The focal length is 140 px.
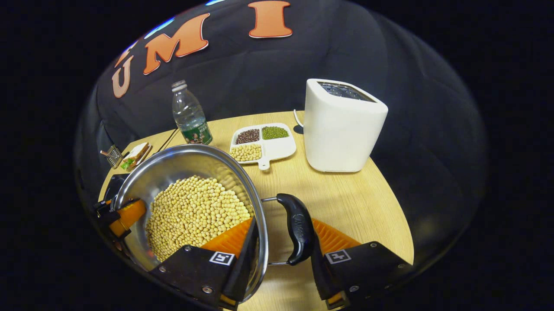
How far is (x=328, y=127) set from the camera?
17.7 centimetres

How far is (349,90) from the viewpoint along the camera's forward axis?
0.742 feet

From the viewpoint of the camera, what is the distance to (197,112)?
210 millimetres

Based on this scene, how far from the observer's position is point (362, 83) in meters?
0.422

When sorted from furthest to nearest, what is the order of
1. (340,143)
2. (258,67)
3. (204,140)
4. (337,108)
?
1. (258,67)
2. (204,140)
3. (340,143)
4. (337,108)

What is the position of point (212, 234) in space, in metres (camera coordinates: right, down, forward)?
(-0.083, 0.110, 0.138)

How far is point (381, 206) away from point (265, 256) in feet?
0.689

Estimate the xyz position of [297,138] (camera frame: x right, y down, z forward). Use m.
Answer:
(0.051, -0.058, 0.338)

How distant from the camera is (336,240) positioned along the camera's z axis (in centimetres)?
8.1

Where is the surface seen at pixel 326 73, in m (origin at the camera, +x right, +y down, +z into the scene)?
(0.188, -0.373, 0.414)

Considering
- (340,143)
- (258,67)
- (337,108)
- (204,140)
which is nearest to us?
(337,108)

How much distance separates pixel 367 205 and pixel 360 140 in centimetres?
12.3

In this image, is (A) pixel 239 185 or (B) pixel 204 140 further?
(B) pixel 204 140

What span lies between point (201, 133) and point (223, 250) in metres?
0.232

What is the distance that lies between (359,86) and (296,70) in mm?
285

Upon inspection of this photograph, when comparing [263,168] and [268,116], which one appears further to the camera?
[268,116]

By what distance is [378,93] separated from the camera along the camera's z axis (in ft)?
1.455

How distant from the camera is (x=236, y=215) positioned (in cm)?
15.3

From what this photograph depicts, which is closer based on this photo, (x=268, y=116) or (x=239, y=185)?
(x=239, y=185)

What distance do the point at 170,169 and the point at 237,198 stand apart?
0.130m

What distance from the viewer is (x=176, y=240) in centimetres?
12.1

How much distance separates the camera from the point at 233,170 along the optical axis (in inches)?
5.89

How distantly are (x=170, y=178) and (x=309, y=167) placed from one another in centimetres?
25.6
